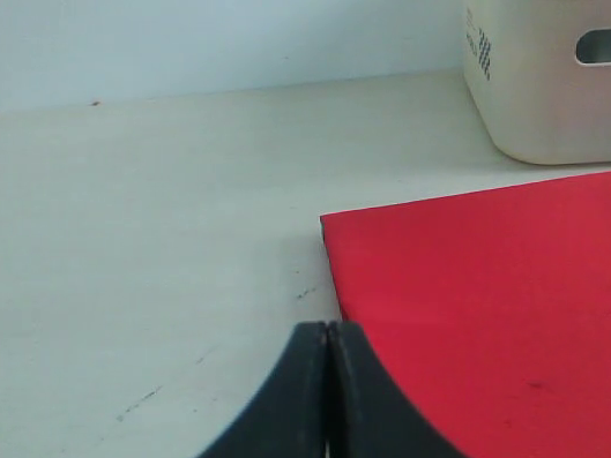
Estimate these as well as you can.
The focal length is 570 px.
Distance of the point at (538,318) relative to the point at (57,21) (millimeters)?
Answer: 564
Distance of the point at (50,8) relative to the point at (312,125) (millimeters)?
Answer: 305
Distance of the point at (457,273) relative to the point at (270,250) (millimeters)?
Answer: 137
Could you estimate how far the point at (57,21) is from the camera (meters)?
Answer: 0.616
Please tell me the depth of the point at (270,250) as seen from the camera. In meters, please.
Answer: 0.421
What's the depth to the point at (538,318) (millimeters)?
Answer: 326
